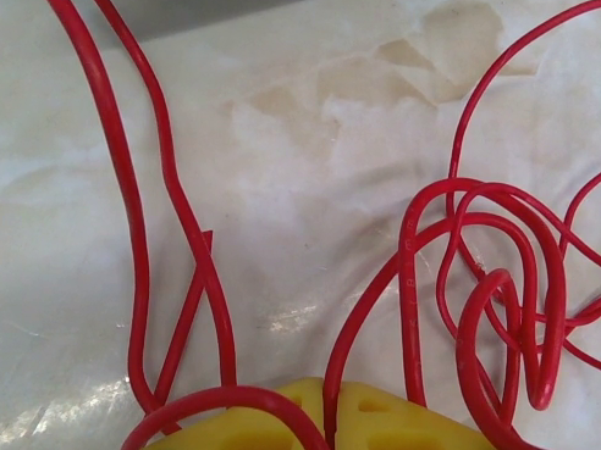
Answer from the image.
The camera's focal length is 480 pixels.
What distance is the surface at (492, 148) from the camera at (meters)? ~0.122 m
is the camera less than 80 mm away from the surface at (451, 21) no
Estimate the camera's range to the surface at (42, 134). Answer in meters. ~0.100 m
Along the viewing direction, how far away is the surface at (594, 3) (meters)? ~0.141 m
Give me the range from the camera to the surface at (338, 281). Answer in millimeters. ~106 mm
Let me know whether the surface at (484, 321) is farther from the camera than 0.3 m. no
